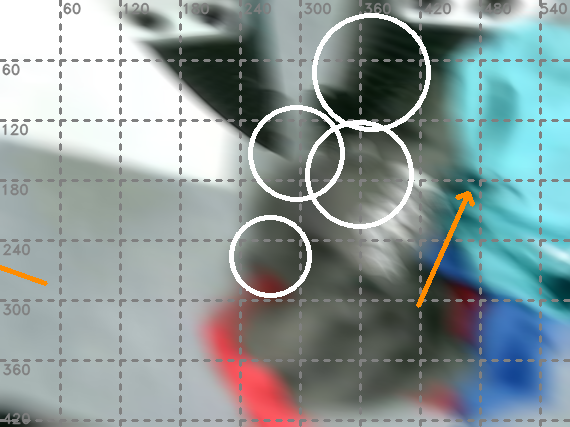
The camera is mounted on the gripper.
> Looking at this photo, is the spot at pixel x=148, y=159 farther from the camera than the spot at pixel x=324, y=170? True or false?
true
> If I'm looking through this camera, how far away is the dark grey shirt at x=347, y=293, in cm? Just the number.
25.1
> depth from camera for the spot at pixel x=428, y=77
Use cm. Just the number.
9.3
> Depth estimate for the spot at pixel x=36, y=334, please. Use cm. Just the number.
33.3
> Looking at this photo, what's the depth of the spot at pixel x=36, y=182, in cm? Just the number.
31.3
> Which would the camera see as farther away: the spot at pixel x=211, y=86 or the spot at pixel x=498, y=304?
spot at pixel x=498, y=304
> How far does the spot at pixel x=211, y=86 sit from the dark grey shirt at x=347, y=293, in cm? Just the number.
18.0
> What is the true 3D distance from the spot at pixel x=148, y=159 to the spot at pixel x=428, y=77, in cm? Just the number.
25.5
